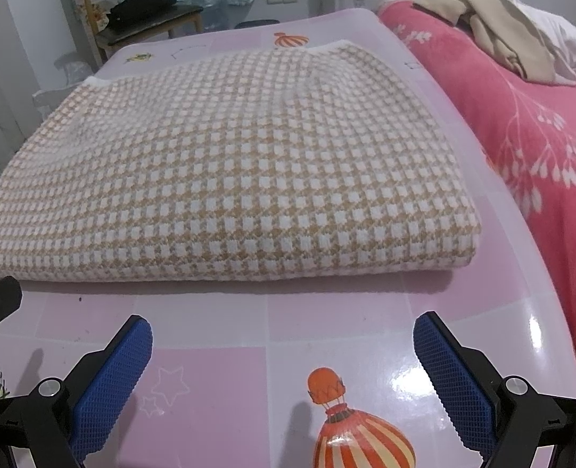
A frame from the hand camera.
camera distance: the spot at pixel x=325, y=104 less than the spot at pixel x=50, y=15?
Yes.
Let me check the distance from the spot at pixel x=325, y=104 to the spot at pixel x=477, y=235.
160 mm.
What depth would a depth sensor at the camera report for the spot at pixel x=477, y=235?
190 mm.
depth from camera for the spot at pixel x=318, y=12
1539 mm.
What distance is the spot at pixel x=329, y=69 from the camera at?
307 mm.
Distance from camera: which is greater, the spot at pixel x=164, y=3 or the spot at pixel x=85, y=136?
The spot at pixel x=164, y=3.
